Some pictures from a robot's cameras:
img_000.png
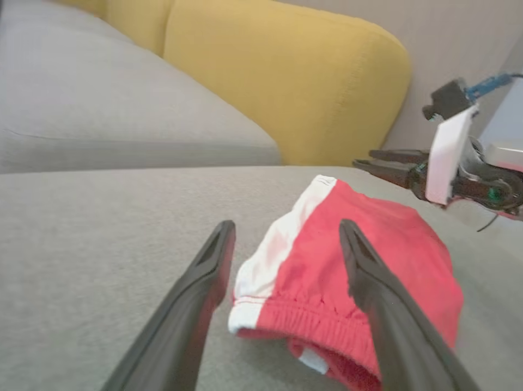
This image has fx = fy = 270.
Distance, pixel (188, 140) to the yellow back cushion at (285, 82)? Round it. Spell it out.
Thirty-three centimetres
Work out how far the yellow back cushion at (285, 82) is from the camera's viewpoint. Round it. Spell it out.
Seventy-two centimetres
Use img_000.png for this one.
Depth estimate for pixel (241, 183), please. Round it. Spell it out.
Thirty-seven centimetres
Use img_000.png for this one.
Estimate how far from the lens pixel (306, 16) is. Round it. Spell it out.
Seventy-two centimetres
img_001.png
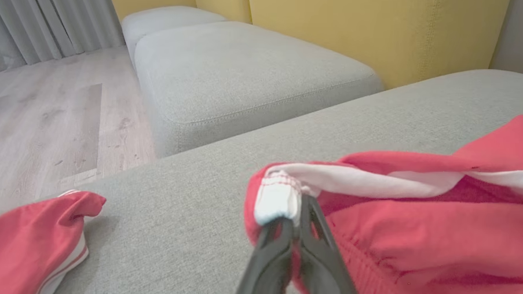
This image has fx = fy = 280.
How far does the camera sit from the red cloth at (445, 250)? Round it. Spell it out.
Eleven centimetres
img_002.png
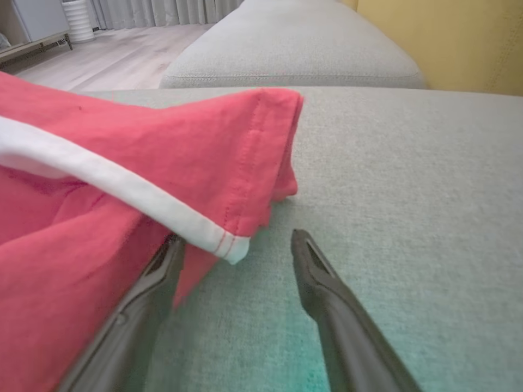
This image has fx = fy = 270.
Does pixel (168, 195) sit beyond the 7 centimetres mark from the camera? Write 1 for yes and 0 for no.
1
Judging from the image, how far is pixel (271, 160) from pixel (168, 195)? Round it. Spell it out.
Five centimetres
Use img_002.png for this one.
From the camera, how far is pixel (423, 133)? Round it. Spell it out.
Twenty-four centimetres
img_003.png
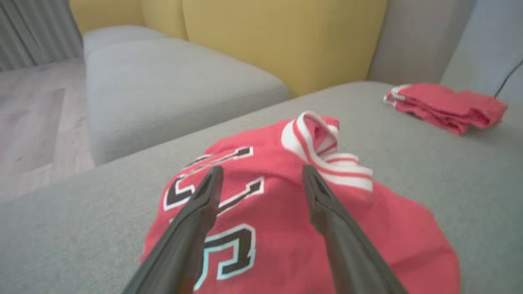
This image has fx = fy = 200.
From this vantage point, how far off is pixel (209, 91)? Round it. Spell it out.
Fifty-five centimetres
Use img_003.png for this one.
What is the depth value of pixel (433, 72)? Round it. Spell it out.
Sixty-five centimetres
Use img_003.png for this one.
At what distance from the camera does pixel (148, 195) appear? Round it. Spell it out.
Twenty-two centimetres
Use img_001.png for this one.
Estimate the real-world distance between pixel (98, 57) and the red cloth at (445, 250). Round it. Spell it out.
Three hundred forty-four centimetres
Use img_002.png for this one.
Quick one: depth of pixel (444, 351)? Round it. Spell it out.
Eleven centimetres
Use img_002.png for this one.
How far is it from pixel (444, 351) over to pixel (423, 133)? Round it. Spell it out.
Eighteen centimetres
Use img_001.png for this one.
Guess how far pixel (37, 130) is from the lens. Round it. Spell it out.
One hundred fifty-nine centimetres
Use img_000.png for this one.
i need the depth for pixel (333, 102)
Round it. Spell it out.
Sixty-six centimetres
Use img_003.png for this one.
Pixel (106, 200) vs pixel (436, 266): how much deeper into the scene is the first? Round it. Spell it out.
Seven centimetres
